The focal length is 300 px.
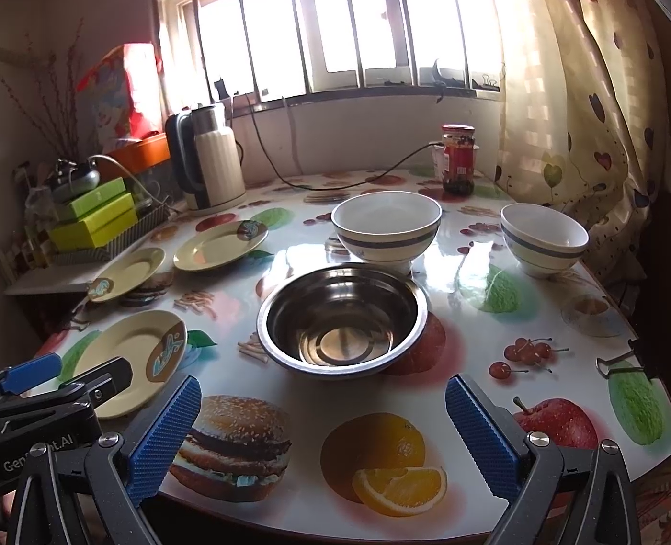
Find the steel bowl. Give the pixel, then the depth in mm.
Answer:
(342, 318), 259 mm

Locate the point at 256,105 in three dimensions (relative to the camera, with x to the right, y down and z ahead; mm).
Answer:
(-208, -459, 689)

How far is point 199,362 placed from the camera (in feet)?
0.77

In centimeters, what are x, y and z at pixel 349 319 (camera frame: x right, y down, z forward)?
(1.2, 4.1, 25.8)

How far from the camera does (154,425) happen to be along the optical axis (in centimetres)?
6.7

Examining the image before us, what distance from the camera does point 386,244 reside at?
0.824 feet

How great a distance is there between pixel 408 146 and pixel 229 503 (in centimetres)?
78.4

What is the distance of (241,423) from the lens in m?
0.18

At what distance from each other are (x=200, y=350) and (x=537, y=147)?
706 millimetres

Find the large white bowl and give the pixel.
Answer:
[387,226]

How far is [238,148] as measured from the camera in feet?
2.45

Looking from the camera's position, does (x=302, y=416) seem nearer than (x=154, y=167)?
Yes

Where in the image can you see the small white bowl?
(543, 239)

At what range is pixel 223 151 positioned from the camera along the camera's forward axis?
1.813 feet

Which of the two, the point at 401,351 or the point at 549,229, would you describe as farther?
the point at 549,229

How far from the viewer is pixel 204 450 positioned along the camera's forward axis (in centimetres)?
16.0

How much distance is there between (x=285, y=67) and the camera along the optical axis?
64.2 centimetres

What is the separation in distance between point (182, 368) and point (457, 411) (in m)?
0.23

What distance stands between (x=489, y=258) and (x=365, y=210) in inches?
6.38

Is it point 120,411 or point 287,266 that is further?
point 287,266
